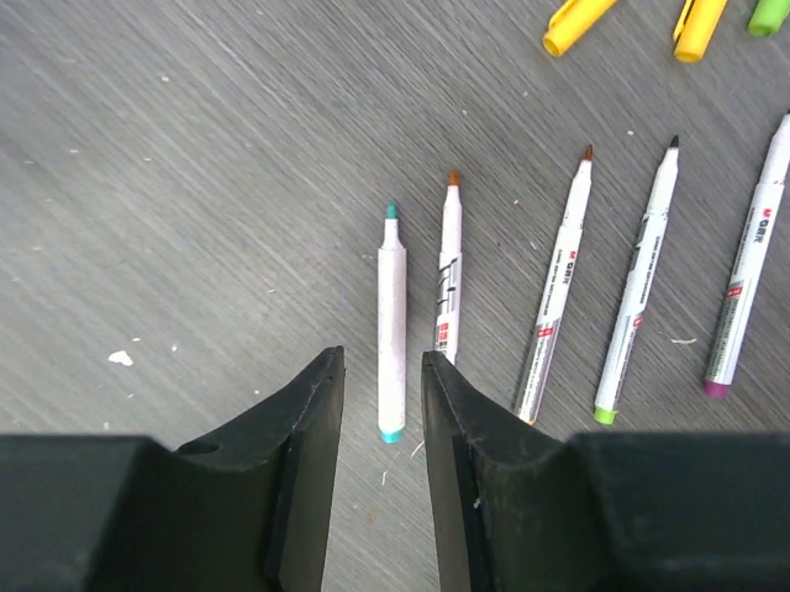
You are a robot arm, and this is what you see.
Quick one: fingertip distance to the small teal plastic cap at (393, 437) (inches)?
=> 3.7
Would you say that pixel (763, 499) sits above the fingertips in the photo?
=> no
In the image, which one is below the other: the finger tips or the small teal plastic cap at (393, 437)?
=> the small teal plastic cap at (393, 437)
